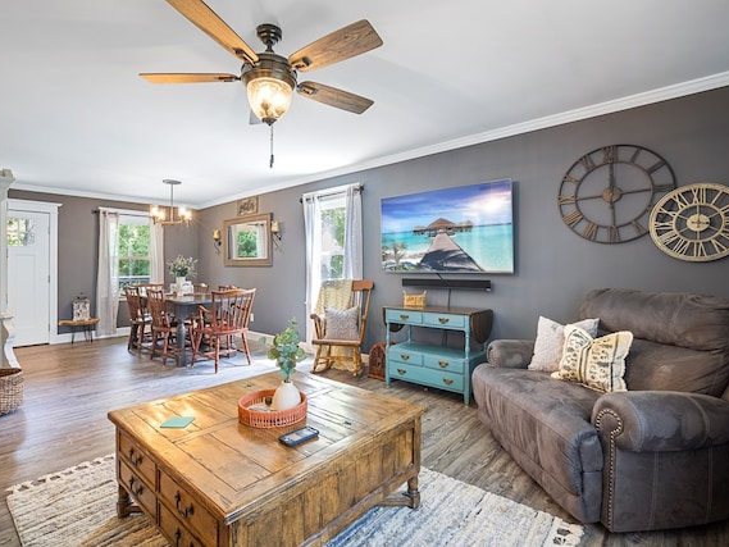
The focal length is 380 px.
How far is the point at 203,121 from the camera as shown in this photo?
10.7 feet

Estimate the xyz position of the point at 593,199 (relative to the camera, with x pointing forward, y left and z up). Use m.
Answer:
(3.11, -1.86, 0.60)

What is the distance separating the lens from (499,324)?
11.9 feet

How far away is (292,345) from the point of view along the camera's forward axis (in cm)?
176

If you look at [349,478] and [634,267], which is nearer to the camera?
[349,478]

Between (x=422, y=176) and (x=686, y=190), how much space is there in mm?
2243

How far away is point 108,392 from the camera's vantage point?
3.62m

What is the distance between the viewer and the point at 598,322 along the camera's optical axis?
2.67 meters

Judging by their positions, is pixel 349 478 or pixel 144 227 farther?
pixel 144 227

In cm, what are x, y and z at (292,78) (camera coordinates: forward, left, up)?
(191, 37, 99)

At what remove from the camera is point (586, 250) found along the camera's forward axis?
10.4ft

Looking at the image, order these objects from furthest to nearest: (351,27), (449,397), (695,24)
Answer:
(449,397) → (695,24) → (351,27)

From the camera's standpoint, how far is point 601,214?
3075 mm

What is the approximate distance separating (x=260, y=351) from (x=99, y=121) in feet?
11.2

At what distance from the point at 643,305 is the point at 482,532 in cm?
175

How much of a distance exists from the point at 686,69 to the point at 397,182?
8.34 ft

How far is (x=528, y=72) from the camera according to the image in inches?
99.3

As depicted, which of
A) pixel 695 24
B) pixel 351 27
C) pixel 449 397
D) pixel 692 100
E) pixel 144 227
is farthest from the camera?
pixel 144 227

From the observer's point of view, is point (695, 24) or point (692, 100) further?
point (692, 100)

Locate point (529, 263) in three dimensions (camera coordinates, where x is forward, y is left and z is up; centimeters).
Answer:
(345, -149, 9)

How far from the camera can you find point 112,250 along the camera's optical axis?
642 centimetres

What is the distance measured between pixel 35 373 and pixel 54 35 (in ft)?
12.8

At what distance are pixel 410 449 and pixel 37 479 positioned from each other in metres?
2.14
